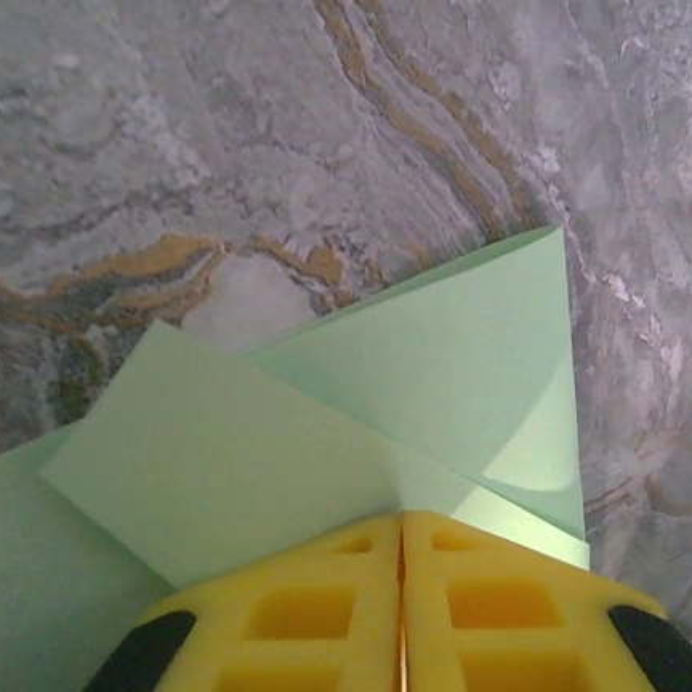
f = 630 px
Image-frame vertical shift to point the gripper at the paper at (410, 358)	up
